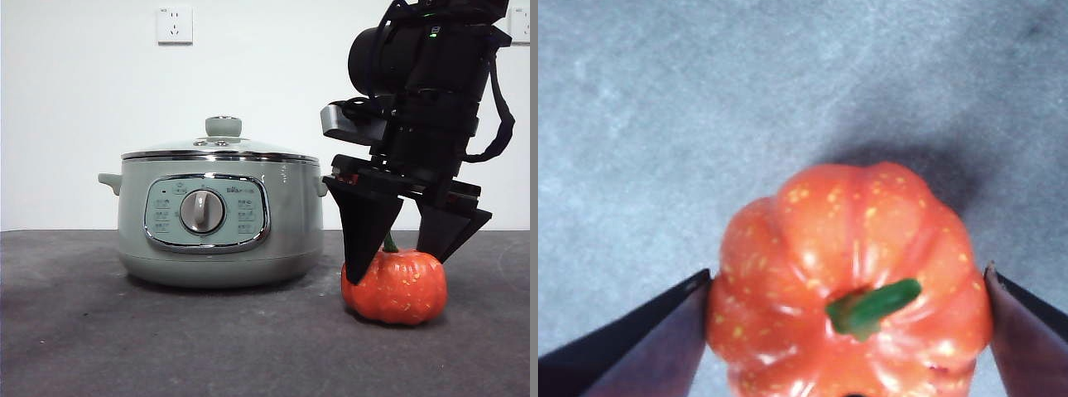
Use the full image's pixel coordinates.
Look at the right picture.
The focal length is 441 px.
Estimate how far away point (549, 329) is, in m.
0.180
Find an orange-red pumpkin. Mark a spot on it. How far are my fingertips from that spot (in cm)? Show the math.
Where the fingertips would meet: pixel (847, 280), depth: about 13.4 cm
Orange-red pumpkin: pixel (851, 333), depth: about 9.3 cm
Forward = object depth - fingertip depth = 9.3 - 13.4 = -4.1 cm
Right of the fingertips: about 0.1 cm
Down from the fingertips: about 0.3 cm
Straight-line distance = sqrt(forward^2 + right^2 + down^2) = sqrt((-4.1)^2 + 0.1^2 + 0.3^2) = 4.1 cm
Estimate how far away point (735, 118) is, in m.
0.161
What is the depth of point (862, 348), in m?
0.096
